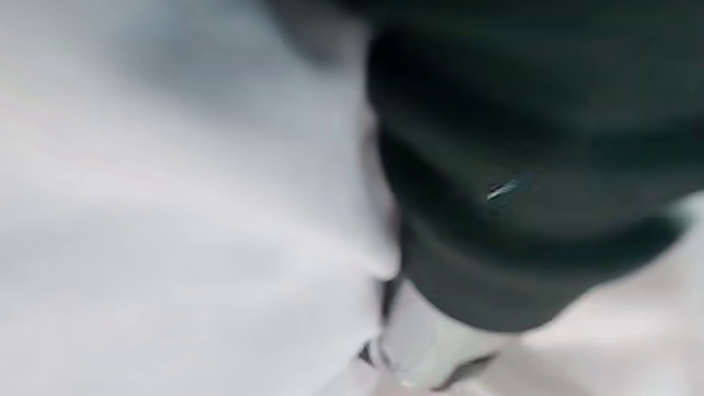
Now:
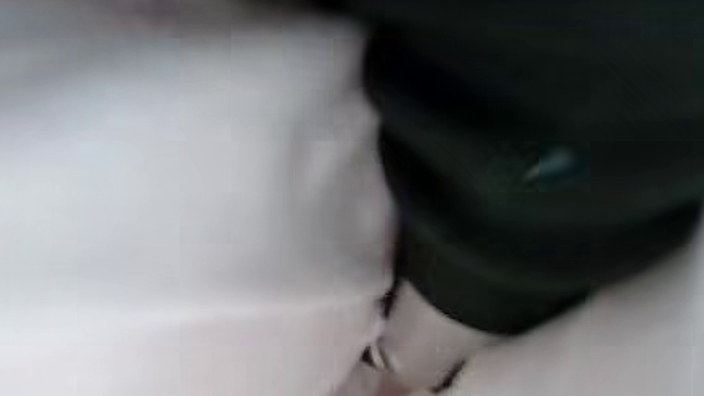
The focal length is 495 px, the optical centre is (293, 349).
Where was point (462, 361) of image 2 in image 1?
moved
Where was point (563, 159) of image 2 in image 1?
moved
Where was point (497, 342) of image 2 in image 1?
moved
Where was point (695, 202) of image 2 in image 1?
moved
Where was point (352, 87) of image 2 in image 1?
moved
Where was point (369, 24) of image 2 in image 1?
on the gripper
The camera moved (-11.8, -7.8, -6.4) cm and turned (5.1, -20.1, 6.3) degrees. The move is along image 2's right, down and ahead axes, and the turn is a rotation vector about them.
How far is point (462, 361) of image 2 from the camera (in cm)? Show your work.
In image 1: it moved, so can't triangulate
Depth ≈ 8.1 cm
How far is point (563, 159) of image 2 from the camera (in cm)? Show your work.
In image 1: it moved, so can't triangulate
Depth ≈ 5.6 cm
